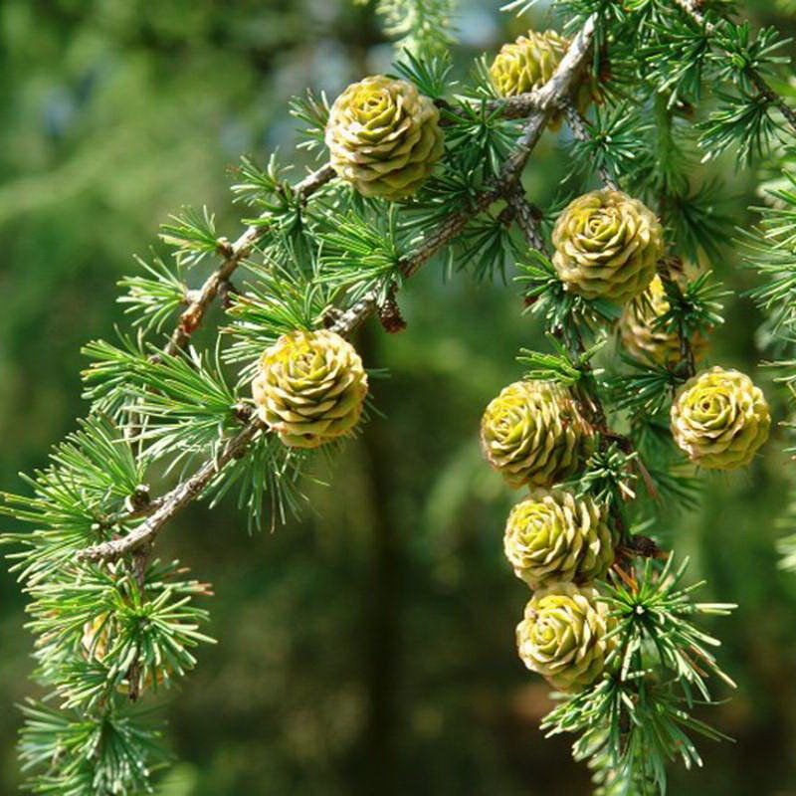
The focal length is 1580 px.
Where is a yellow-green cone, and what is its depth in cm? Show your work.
Pixel: (384, 137)
Opposite edges: (363, 80), (405, 196)
Size in the image = √((405 − 363)² + (196 − 80)²) = 123 px
True size ≈ 2.5 cm
Depth = focal length × true size ÷ size in the image = 1580 × 2.5 ÷ 123 = 32.1 cm
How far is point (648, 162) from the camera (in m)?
0.355
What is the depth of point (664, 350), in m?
0.354
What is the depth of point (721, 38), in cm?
31.9
